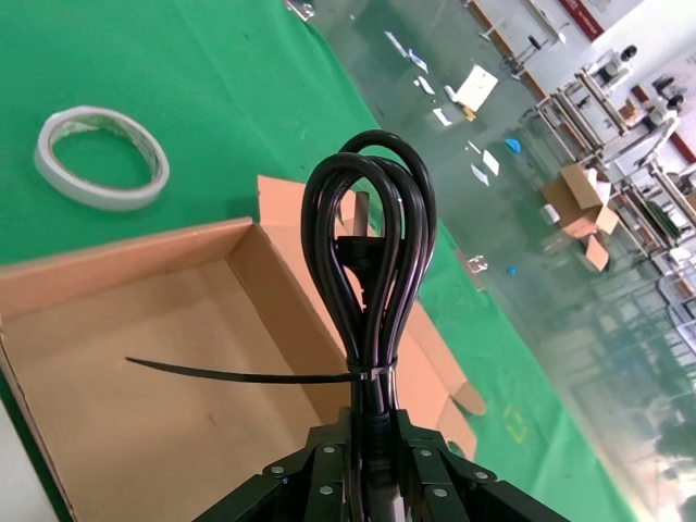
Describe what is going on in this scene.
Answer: A black gripper is holding a coiled black cable, bound with a black tie, above an open, empty cardboard box. The box sits on a green surface with a roll of white tape nearby. Beyond it is a shiny floor with scattered scraps, another cardboard box and some equipment.
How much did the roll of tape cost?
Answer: The photo can't tell us that.
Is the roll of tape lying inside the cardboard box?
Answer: No, the roll of tape is on the green surface outside the box.
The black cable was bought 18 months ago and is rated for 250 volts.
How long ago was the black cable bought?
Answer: 18 months ago.
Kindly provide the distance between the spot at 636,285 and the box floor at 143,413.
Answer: roughly 6.05 m
